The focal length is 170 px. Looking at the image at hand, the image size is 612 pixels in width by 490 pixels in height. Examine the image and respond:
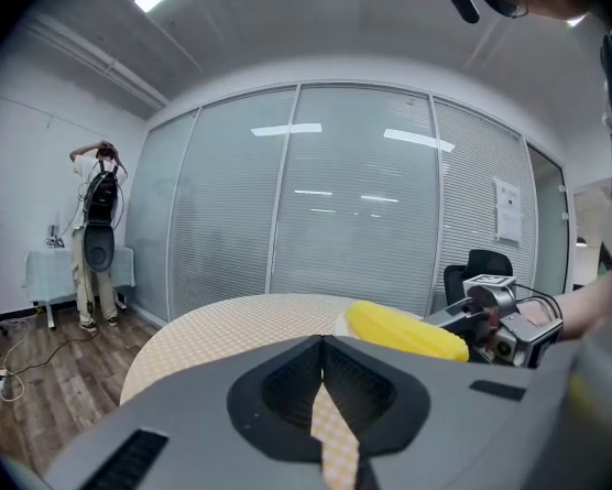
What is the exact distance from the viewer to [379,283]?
967 millimetres

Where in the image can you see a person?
(80, 270)

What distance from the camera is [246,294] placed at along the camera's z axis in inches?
45.46

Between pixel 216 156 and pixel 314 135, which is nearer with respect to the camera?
pixel 314 135

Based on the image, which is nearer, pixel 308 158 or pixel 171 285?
pixel 308 158

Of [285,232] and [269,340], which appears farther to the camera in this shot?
[285,232]

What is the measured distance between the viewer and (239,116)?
1.250m

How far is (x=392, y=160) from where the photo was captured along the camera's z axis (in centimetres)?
97.7

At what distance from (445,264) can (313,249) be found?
0.879 metres

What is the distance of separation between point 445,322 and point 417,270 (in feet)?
3.109

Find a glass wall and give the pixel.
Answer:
(335, 196)

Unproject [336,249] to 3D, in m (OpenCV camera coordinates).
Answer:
(0.191, 0.027, 1.036)

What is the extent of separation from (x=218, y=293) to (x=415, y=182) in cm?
164.6

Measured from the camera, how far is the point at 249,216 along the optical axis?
3.844 feet

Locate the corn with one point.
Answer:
(405, 327)

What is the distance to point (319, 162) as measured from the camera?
108.1cm

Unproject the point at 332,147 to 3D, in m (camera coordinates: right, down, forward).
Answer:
(0.180, -0.688, 1.066)

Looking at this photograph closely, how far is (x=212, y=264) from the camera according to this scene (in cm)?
122.5

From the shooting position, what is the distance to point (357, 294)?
993 mm

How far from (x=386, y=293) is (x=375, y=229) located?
1.357ft
